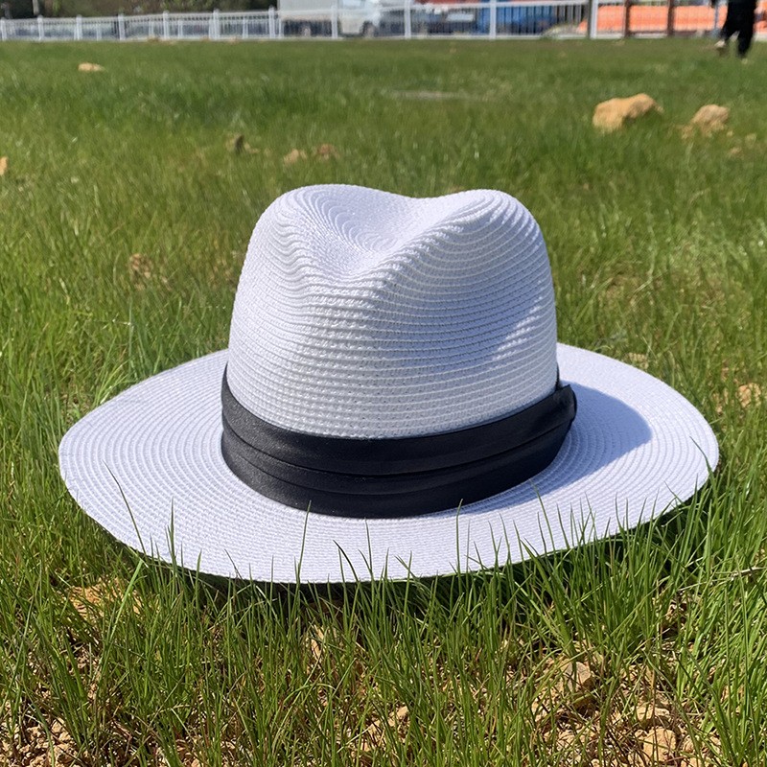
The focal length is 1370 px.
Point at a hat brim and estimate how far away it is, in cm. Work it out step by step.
Position in the image: (275, 541)
Edges: (74, 493), (707, 474)
Apparent span = √((707 − 74)² + (493 − 474)²) = 633 px
Actual span ≈ 33.5 cm
Distance from the camera = focal length × actual span / apparent span = 1370 × 33.5 / 633 = 72.5 cm
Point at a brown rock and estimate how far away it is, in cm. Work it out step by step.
Position in the image: (622, 111)
Edges: (592, 121), (656, 102)
Apparent span = √((656 − 592)² + (121 − 102)²) = 67 px
Actual span ≈ 10.5 cm
Distance from the camera = focal length × actual span / apparent span = 1370 × 10.5 / 67 = 214.7 cm
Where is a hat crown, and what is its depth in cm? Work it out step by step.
Position in the image: (391, 312)
Edges: (233, 323), (552, 303)
Apparent span = √((552 − 233)² + (323 − 303)²) = 320 px
Actual span ≈ 16.5 cm
Distance from the camera = focal length × actual span / apparent span = 1370 × 16.5 / 320 = 70.6 cm
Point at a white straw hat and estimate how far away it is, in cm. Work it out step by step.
Position in the image: (385, 406)
Edges: (64, 440), (683, 397)
Apparent span = √((683 − 64)² + (440 − 397)²) = 620 px
Actual span ≈ 32.1 cm
Distance from the camera = focal length × actual span / apparent span = 1370 × 32.1 / 620 = 70.9 cm
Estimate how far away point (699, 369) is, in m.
0.936
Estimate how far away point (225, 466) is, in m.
0.759
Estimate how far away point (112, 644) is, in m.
0.652
